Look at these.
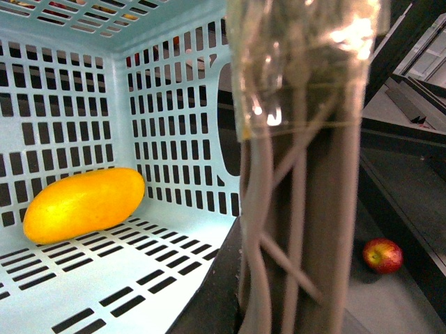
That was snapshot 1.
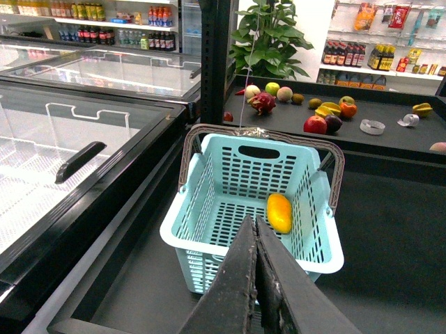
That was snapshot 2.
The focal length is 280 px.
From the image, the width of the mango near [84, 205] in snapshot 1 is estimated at 59 millimetres.
